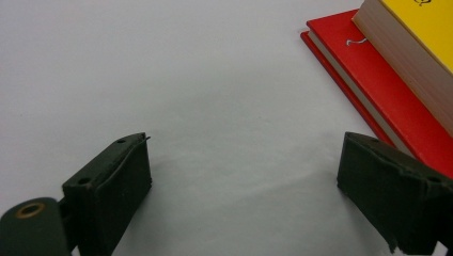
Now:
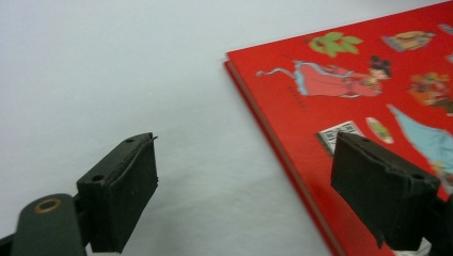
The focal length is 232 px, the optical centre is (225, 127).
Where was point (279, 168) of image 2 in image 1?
hidden
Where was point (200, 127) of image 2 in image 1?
[284, 102]
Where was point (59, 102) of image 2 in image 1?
[131, 76]
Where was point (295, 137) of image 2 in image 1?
[403, 111]
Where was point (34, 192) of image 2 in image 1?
hidden
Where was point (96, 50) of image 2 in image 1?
[162, 23]
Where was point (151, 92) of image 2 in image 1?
[225, 65]
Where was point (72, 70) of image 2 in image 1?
[140, 44]
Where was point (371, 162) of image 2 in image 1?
on the gripper
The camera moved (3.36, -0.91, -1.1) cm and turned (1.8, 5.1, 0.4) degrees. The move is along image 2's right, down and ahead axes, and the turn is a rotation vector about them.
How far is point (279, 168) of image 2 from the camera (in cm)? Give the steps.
Same point in image 1: hidden, so can't triangulate
Depth ≈ 12.2 cm
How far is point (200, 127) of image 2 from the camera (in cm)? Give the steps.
Same point in image 1: (284, 102)
Lens distortion: small
Without the rotation = (284, 102) rotated by (-1.8, -5.1, -0.4) degrees = (262, 109)
Shift in x = 262 - 200 = 62 px
Pixels from centre = 262 - 225 = 37 px
Depth = (focal length · move right - pixels from centre · move ahead) / shift = (232 · 3.36 - 37 · (-1.1)) / 62 = (779.52 - (-40.7)) / 62 = 820.22 / 62 = 13.2 cm
